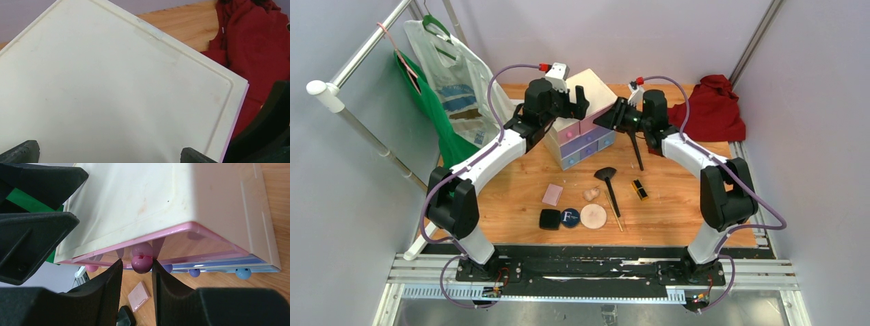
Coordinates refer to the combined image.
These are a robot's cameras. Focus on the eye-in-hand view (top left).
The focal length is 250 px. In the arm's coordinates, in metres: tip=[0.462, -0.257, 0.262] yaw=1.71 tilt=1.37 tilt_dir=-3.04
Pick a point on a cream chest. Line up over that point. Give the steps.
Cream chest: pixel (92, 93)
Spot straight below the gripper: (105, 156)
Error right in the picture ~ -0.012 m
Error up in the picture ~ 0.044 m
Picture right, in the arm's axes = (cos(yaw), sin(yaw)) = (cos(1.71), sin(1.71)) = (-0.139, 0.990)
Picture up, in the arm's axes = (-sin(yaw), cos(yaw)) = (-0.990, -0.139)
Move = error right * picture right + error up * picture up = -0.012 * (-0.139, 0.990) + 0.044 * (-0.990, -0.139) = (-0.042, -0.018) m
Target = tip + move = (0.462, -0.257) + (-0.042, -0.018) = (0.420, -0.275) m
Distance to move = sqrt((-0.042)**2 + (-0.018)**2) = 0.046 m
Lined up to begin with (within 0.02 m)? 0.046 >= 0.02, so no
